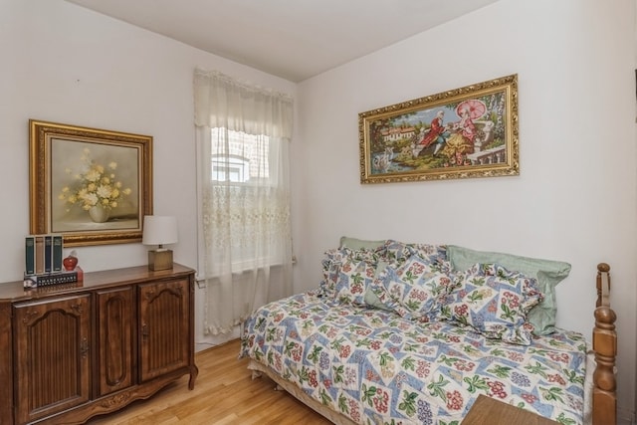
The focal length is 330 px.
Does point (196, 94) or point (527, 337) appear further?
point (196, 94)

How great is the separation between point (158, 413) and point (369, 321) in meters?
1.45

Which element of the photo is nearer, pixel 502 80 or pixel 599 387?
pixel 599 387

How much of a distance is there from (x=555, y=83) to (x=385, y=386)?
6.79 ft

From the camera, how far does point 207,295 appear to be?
2939 mm

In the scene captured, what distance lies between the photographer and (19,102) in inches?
80.2

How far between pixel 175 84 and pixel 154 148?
23.1 inches

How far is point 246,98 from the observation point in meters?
3.16

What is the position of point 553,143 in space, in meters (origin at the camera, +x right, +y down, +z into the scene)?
(1.48, -0.43, 2.07)

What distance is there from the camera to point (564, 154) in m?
2.03

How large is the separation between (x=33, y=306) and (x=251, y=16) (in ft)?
7.36

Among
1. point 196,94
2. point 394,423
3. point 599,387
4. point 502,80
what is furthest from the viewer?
point 196,94

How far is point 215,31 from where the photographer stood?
2.58 meters

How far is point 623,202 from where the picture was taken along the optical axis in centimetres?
185

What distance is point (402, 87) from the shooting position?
280 centimetres

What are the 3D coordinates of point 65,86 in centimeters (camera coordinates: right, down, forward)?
(-170, -85, 221)

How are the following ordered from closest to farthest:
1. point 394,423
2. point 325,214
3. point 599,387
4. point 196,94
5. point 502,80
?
point 599,387
point 394,423
point 502,80
point 196,94
point 325,214

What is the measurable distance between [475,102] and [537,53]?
0.44 meters

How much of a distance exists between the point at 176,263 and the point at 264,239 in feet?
2.86

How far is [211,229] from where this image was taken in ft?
9.55

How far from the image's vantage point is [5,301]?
163 cm

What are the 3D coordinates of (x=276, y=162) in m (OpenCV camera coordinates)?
(-0.44, -0.51, 3.41)
